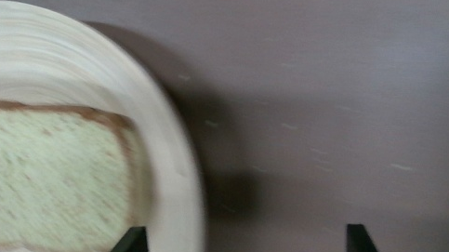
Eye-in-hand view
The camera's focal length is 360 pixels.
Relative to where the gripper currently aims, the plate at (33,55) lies 156 mm to the left and 83 mm up.
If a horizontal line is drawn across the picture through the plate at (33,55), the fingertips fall below it.
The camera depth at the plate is 253 mm.
